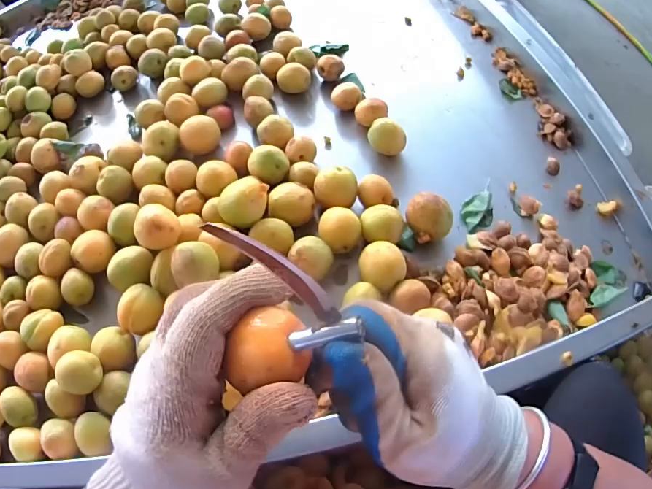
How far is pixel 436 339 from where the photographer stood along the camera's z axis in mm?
199

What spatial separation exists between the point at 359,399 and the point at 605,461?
0.184 m

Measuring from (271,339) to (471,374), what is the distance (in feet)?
0.324

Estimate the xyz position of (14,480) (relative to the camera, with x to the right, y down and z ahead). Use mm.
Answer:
(-279, 223, 297)

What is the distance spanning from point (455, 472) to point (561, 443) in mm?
78

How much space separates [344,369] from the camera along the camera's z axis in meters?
0.180

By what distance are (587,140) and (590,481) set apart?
41.8 centimetres

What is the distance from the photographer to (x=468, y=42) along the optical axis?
25.04 inches

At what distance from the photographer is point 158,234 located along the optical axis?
1.328 feet

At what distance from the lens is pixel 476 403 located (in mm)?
200

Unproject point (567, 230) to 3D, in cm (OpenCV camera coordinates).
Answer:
(28.4, -1.9, 46.6)

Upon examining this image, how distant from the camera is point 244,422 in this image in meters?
0.181

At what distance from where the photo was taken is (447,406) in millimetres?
187

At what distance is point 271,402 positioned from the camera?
6.99 inches

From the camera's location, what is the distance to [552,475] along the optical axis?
20.6cm

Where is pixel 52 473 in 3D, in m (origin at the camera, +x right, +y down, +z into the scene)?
(-0.234, 0.206, 0.304)
